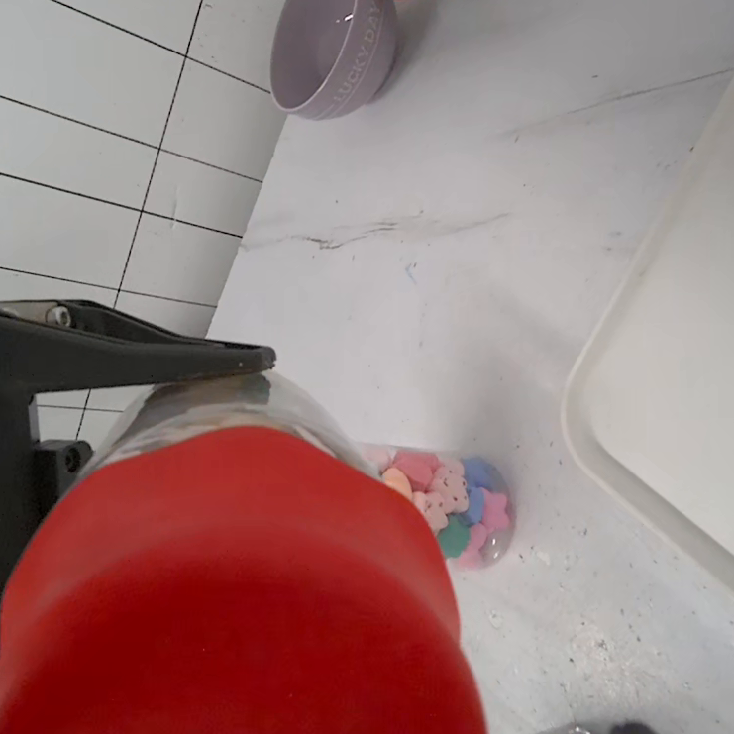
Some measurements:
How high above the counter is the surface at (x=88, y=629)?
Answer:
roughly 28.7 cm
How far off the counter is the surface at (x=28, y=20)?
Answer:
roughly 22.7 cm
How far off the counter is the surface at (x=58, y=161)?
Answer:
roughly 18.1 cm
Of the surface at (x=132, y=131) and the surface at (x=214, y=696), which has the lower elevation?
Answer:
the surface at (x=132, y=131)
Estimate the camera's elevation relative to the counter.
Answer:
roughly 31.0 cm
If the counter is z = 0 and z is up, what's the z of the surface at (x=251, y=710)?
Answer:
roughly 27.0 cm
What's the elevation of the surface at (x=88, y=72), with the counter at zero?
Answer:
roughly 17.3 cm
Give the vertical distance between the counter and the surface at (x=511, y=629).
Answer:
roughly 0.0 cm
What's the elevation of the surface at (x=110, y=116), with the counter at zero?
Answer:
roughly 14.6 cm
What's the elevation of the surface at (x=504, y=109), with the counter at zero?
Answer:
roughly 0.0 cm
